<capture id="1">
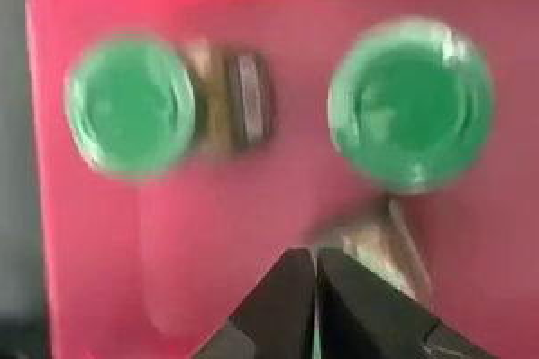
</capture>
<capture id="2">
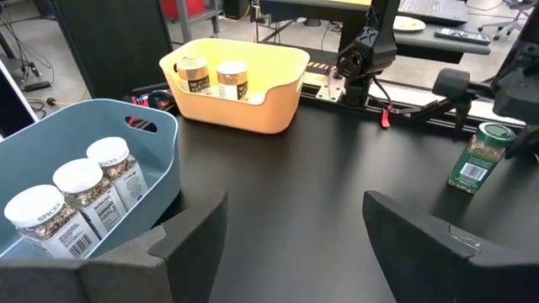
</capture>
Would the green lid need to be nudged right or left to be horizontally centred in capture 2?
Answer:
left
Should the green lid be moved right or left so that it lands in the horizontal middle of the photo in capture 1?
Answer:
left
